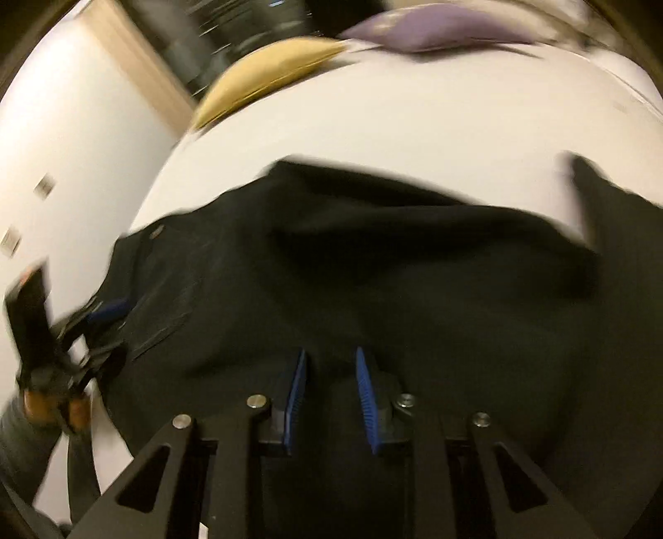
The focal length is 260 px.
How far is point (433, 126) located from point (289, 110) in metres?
0.304

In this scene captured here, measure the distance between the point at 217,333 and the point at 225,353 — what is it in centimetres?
1.7

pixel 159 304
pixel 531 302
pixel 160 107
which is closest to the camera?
pixel 531 302

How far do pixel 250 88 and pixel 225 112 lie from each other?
8.9cm

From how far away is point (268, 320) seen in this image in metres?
0.157

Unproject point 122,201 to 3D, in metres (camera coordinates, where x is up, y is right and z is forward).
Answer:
(0.600, -1.437, 1.245)

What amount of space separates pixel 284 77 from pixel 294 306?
0.590 meters

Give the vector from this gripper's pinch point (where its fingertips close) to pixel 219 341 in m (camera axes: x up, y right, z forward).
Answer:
(0.000, -0.076, 0.030)

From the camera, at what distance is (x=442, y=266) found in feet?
0.453

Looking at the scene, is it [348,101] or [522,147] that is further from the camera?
[348,101]

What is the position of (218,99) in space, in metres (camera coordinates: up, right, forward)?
(0.464, -0.278, 0.455)

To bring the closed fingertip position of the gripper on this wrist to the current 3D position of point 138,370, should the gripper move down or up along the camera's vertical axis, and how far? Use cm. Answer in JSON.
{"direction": "down", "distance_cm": 4.1}

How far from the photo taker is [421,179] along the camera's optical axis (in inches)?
7.86

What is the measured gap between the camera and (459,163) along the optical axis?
19.5 cm

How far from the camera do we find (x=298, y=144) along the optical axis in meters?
0.309

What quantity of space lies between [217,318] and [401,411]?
0.143m

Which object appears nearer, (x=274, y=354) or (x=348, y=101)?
(x=274, y=354)

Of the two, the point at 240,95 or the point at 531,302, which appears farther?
the point at 240,95

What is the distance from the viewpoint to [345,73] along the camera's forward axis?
17.28 inches

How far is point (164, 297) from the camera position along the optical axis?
0.693 ft

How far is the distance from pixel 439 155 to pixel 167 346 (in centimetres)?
30.2

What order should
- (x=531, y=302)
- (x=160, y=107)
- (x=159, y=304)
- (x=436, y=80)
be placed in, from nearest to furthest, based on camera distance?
(x=531, y=302)
(x=159, y=304)
(x=436, y=80)
(x=160, y=107)

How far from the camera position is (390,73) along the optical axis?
365mm

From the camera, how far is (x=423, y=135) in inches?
9.10

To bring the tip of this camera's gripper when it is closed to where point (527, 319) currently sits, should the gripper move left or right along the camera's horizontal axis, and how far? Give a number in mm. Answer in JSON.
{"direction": "right", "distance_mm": 105}

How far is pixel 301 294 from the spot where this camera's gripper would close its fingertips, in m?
0.049

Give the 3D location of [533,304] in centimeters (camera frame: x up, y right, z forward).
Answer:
(-0.9, 11.2, 10.8)
